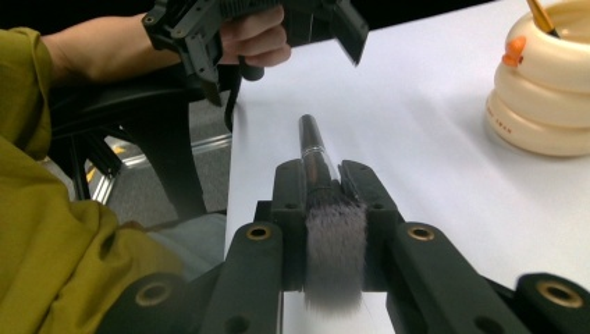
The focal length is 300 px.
whats closer to the camera the spot at (327, 64) or the spot at (84, 163)
[a] the spot at (84, 163)
[b] the spot at (327, 64)
[b] the spot at (327, 64)
From the camera, how far is the spot at (334, 35)?
[a] 13.7 centimetres
[b] 35.2 centimetres
[c] 21.9 centimetres
[d] 56.6 centimetres
[c] 21.9 centimetres
Could you estimate how much farther the spot at (121, 221) is from the camera than the spot at (50, 270)?
[a] 387.3 centimetres
[b] 784.3 centimetres
[c] 94.5 centimetres
[d] 191.3 centimetres
[c] 94.5 centimetres
depth check: the spot at (365, 86) beyond the spot at (198, 21)?
[a] Yes
[b] No
[a] Yes
how far is the spot at (327, 64) from the spot at (121, 221) in real life
[a] 188.6 centimetres
[b] 319.1 centimetres
[c] 111.5 centimetres
[c] 111.5 centimetres
In three-dimensional space, how far apart are the spot at (50, 270) and the spot at (334, 35)?
[a] 94.0 centimetres
[b] 166.1 centimetres
[c] 30.1 centimetres
[d] 53.2 centimetres
[c] 30.1 centimetres
